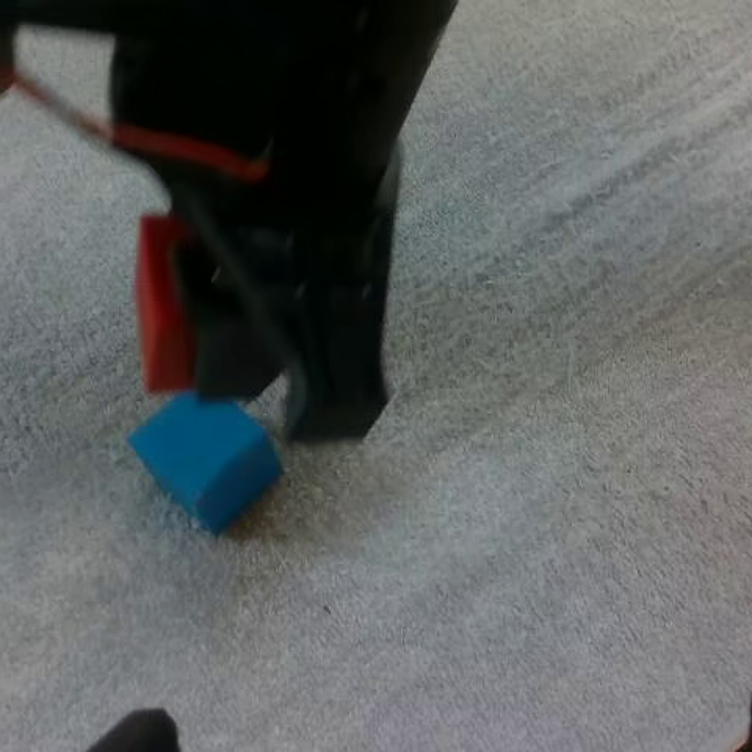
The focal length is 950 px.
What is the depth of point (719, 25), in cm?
40.5
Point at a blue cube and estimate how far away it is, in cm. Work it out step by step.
Position in the image: (204, 450)
Edge pixels: (166, 406), (250, 500)
Span in the image = sqrt((250 - 166)^2 + (500 - 406)^2) = 126 px
Real span ≈ 4.0 cm
Depth = focal length * real span / span in the image = 950 * 4.0 / 126 = 30.2 cm
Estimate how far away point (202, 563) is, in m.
0.298
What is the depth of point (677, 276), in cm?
34.5
